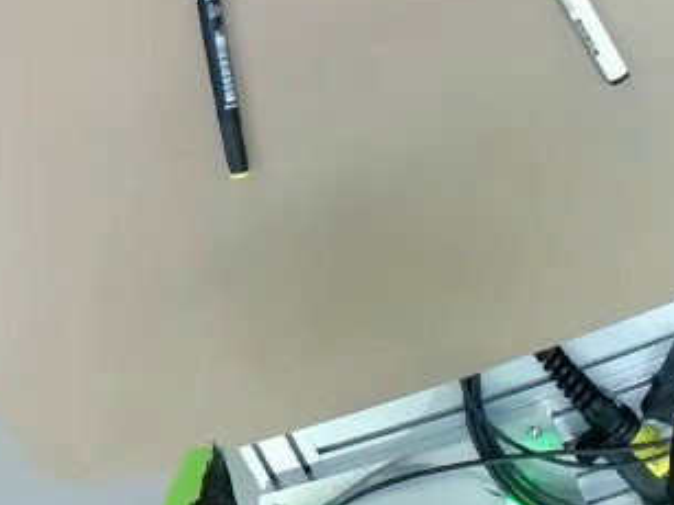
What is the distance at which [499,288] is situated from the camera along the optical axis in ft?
1.256

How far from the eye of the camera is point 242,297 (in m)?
0.406

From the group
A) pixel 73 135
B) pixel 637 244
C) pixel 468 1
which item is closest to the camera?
pixel 468 1

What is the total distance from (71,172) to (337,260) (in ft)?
0.478

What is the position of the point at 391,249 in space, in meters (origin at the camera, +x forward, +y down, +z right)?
(0.384, -0.002, 0.026)

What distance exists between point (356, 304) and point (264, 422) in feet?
0.296

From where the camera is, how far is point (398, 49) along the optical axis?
0.351 metres

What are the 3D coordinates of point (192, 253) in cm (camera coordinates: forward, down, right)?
(40.2, 0.1, -7.4)

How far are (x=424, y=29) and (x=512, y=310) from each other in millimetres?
143

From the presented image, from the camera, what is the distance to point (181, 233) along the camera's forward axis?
0.399 metres

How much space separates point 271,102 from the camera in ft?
1.209

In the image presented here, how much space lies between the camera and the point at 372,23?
1.144 feet

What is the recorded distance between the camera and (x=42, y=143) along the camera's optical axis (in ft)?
1.297

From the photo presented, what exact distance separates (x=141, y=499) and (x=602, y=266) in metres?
1.478

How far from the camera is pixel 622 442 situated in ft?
1.737

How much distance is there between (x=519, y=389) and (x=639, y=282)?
20.1 centimetres

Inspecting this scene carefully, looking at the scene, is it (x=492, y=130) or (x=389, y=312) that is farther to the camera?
(x=389, y=312)

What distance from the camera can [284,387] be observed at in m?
0.421

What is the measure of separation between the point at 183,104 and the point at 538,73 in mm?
169

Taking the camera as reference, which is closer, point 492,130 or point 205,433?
point 492,130

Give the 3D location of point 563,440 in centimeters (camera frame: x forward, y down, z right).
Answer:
(55.4, 13.9, 16.3)

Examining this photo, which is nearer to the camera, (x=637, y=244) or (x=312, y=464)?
(x=637, y=244)

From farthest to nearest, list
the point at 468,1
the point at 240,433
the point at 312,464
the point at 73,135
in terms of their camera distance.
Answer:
1. the point at 312,464
2. the point at 240,433
3. the point at 73,135
4. the point at 468,1
